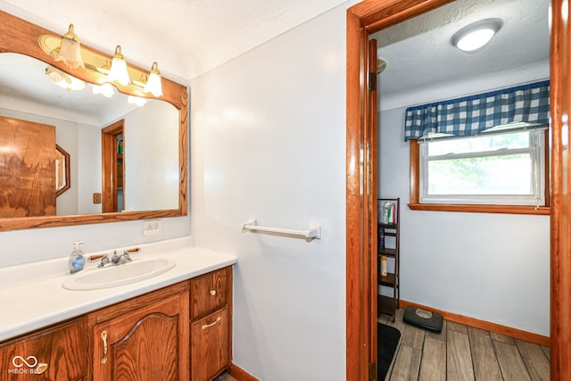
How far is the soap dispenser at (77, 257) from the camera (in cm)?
120.5
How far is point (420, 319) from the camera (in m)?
2.148
